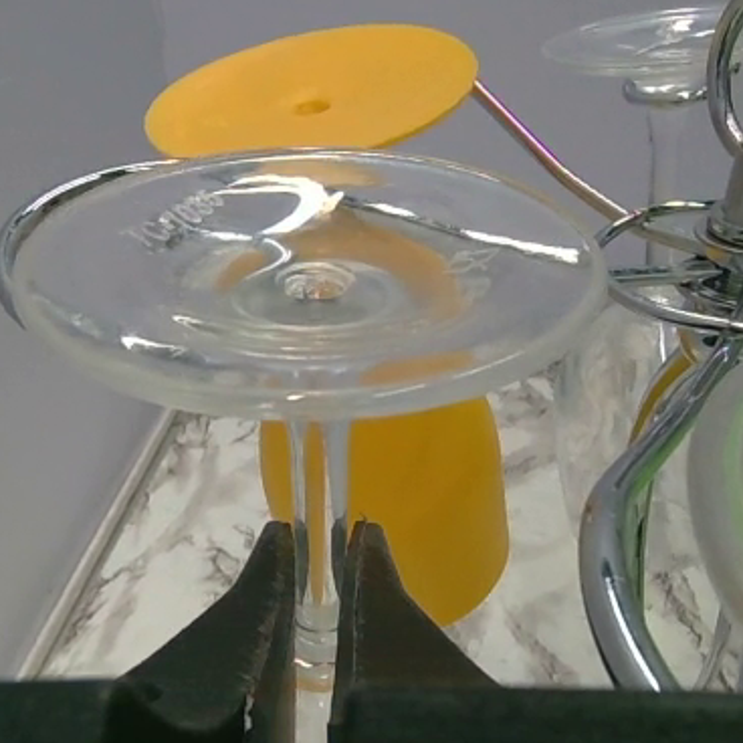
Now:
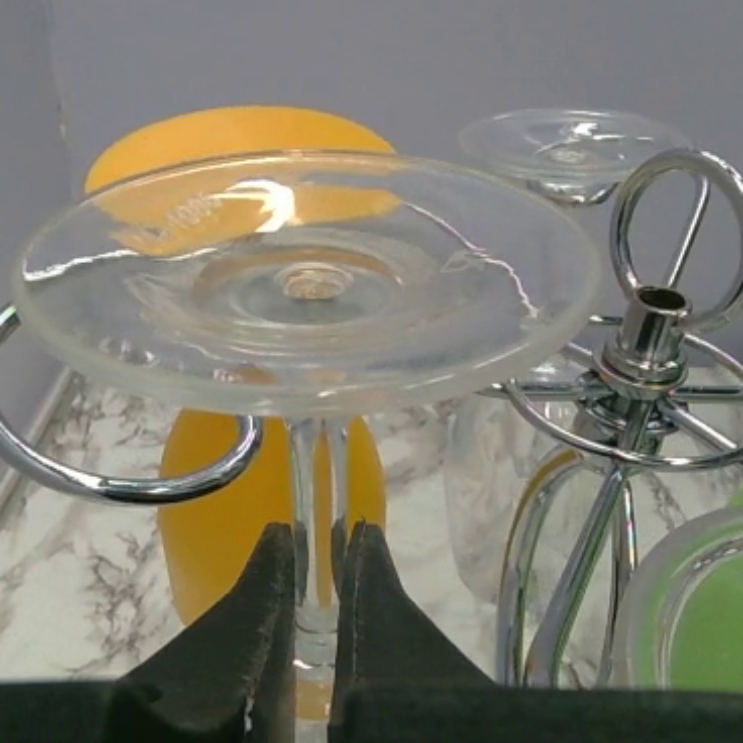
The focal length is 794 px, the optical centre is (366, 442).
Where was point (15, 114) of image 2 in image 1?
[131, 127]
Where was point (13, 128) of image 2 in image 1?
[130, 141]
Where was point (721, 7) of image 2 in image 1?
out of view
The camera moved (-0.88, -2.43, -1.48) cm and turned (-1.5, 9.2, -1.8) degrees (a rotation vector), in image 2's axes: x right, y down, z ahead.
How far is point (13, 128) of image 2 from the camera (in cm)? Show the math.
In image 1: (130, 141)
Lens distortion: small
Corrected for the turn = (130, 141) rotated by (1.5, -9.2, 1.8) degrees = (-10, 87)
Parallax in y = 87 - 128 = -41 px
Pixels from centre = 87 - 442 = -355 px
Depth = (focal length * move down - pixels from centre * move ahead) / parallax = (794 * (-2.43) - (-355) * (-1.48)) / (-41) = (-1929.42 - 525.4) / (-41) = -2454.82 / (-41) = 59.9 cm
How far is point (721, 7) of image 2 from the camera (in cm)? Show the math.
In image 1: out of view, so can't triangulate
Depth by eye ≈ 64.3 cm
